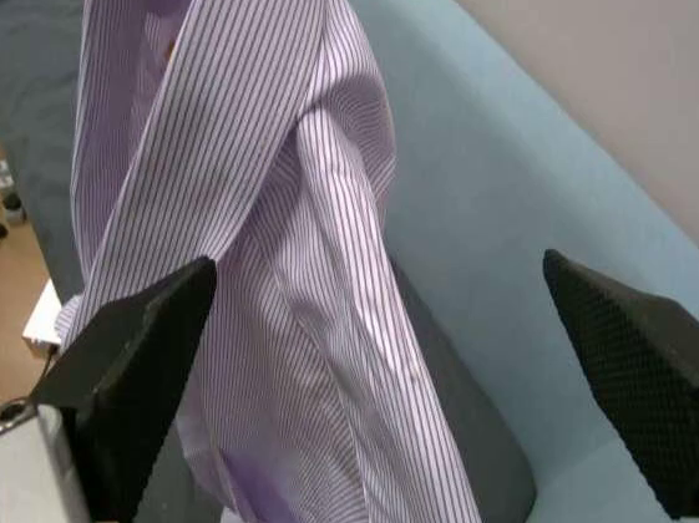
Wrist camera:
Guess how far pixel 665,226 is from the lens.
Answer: about 57.8 cm
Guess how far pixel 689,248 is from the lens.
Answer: about 56.7 cm
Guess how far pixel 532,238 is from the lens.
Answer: about 66.7 cm
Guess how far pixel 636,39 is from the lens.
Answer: about 54.5 cm
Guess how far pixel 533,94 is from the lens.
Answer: about 65.5 cm
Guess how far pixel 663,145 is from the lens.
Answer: about 55.9 cm
